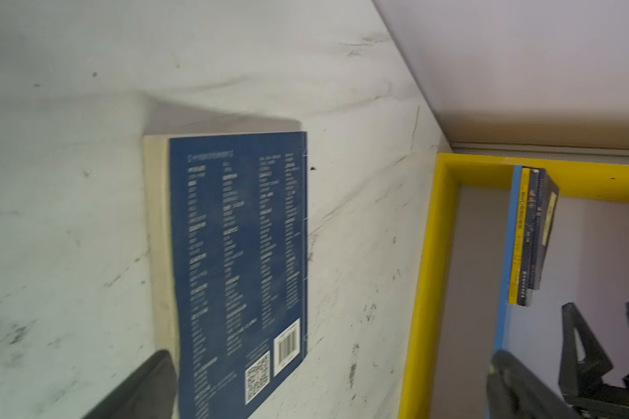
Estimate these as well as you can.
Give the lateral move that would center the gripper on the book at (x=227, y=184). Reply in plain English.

Best guess: 6.2 cm to the left.

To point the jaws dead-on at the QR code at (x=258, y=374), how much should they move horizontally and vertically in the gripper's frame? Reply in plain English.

In the end effector's frame, pointing the fingers straight at the QR code at (x=258, y=374) calls for a shift of 5.4 cm to the left and 14.0 cm down.

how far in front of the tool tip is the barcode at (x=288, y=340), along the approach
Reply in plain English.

Approximately 13.2 cm.

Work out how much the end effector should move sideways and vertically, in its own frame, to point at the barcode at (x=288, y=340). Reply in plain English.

The alignment correction needed for the barcode at (x=288, y=340) in the gripper's frame is 3.6 cm to the left and 14.8 cm down.

